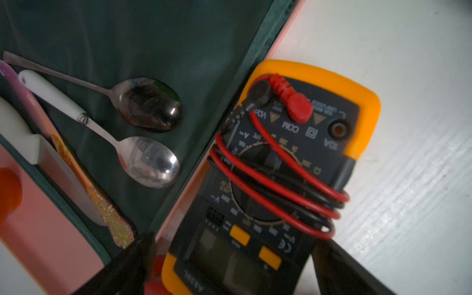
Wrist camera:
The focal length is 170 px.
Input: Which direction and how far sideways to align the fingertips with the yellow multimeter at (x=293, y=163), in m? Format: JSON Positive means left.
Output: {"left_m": -0.027}
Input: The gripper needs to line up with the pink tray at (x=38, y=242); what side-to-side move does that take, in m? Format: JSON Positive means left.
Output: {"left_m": 0.218}
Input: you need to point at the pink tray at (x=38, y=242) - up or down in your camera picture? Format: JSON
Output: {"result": "down"}
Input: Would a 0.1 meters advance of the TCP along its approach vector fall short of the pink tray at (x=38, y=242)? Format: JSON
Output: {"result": false}
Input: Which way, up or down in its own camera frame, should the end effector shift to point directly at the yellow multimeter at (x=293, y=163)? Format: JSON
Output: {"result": "up"}
